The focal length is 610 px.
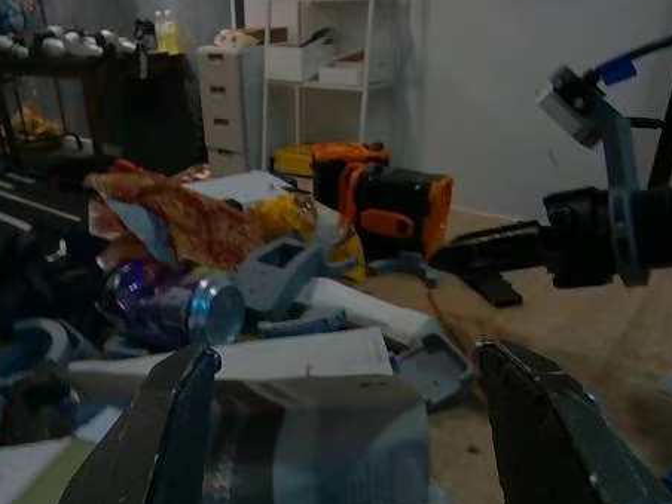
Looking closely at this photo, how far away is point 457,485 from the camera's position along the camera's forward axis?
0.32 meters

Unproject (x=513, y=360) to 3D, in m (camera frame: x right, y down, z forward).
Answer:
(0.029, 0.018, 0.099)

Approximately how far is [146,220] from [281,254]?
0.12 meters

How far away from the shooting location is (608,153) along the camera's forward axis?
14.81 inches

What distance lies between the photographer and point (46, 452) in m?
0.28

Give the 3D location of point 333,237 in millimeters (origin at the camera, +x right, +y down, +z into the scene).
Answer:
(-2, -14, 563)

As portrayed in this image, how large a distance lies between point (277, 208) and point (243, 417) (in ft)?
0.91

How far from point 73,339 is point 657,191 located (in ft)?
1.24

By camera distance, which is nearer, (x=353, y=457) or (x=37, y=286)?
(x=353, y=457)

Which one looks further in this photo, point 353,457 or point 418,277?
point 418,277

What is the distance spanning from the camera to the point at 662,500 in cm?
6.9

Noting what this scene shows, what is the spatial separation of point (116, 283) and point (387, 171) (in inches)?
11.30

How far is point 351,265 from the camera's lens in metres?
0.55

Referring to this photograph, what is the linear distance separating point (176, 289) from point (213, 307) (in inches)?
1.25

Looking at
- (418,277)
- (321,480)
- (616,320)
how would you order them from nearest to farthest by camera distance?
(321,480) < (616,320) < (418,277)

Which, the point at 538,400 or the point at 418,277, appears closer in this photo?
the point at 538,400

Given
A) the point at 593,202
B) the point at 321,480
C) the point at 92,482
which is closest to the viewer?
the point at 92,482

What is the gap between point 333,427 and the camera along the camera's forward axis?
29.5 cm

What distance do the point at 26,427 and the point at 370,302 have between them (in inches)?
9.89

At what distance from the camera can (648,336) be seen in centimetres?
47.0

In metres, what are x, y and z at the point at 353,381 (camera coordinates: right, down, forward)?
(0.009, 0.068, 0.314)

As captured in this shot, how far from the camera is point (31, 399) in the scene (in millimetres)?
338

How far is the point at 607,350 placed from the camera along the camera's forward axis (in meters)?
0.45
